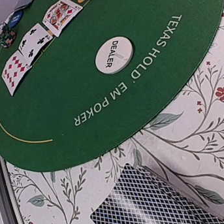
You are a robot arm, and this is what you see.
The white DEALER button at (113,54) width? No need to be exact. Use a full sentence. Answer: A gripper closing on the white DEALER button at (113,54) needs an opening of about 5 cm.
